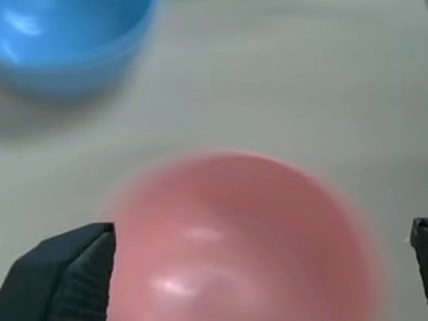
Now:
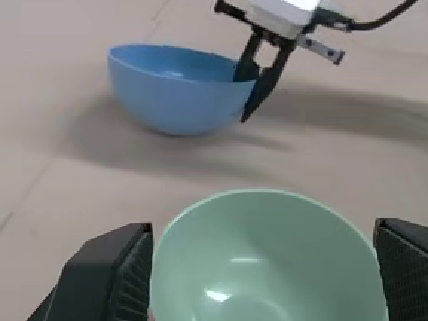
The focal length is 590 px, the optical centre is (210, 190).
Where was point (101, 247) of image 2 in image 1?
on the gripper
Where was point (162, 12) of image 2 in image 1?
out of view
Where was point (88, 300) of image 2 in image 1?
on the gripper
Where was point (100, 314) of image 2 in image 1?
on the gripper
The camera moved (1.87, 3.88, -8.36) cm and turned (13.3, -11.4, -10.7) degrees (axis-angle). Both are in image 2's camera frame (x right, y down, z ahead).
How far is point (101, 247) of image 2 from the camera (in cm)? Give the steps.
In image 1: it moves with the camera, so can't triangulate
Estimated depth ≈ 8.6 cm
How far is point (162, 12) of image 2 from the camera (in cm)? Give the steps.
In image 1: out of view, so can't triangulate
Estimated depth ≈ 70.8 cm
